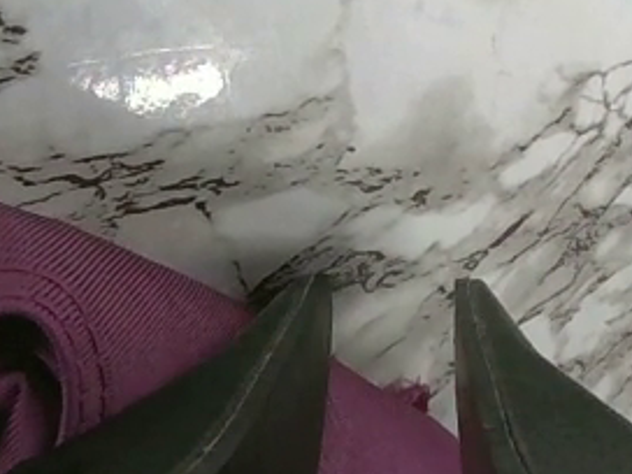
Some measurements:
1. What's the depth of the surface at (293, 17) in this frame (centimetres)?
12.9 cm.
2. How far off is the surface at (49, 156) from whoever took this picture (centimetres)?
11.4 cm.
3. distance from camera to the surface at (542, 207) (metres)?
0.193 m.
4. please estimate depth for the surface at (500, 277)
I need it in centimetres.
19.3 cm.
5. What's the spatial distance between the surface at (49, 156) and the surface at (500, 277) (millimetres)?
108 mm.
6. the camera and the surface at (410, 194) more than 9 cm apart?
Yes.
